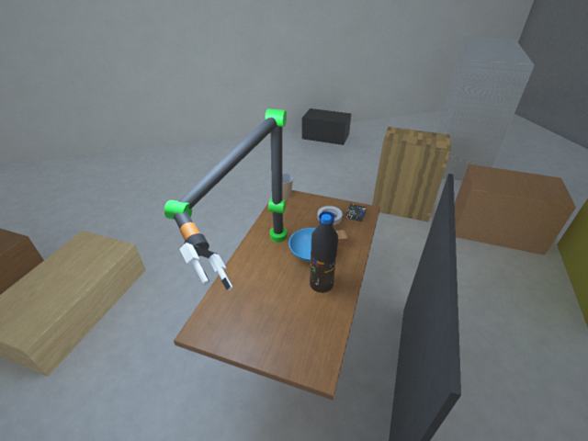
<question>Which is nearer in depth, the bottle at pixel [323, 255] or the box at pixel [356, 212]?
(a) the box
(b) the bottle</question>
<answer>b</answer>
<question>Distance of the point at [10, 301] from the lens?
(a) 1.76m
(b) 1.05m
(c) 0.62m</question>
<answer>a</answer>
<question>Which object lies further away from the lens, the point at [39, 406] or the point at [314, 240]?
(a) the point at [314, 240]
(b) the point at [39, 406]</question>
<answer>b</answer>
